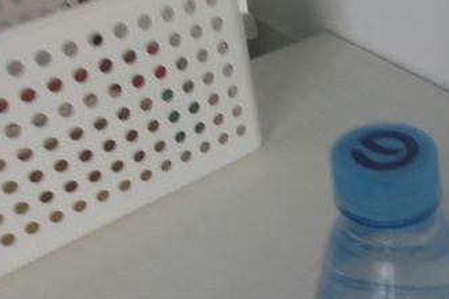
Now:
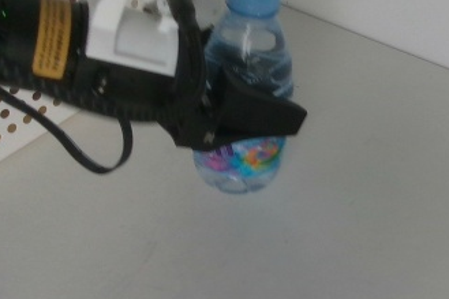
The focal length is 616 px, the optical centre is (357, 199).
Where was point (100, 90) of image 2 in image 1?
moved
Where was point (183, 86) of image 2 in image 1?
moved
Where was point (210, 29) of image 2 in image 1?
moved
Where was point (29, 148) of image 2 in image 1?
[65, 253]
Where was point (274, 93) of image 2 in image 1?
moved
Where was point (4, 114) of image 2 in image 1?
[22, 208]
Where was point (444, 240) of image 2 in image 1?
out of view
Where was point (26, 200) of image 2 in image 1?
out of view
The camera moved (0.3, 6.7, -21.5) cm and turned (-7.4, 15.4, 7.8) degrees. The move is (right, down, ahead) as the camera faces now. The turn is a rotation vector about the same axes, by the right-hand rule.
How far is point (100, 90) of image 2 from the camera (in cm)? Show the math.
Same point in image 1: it moved, so can't triangulate
Estimated depth ≈ 33.8 cm
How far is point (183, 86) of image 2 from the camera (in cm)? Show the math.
Same point in image 1: it moved, so can't triangulate
Estimated depth ≈ 34.6 cm
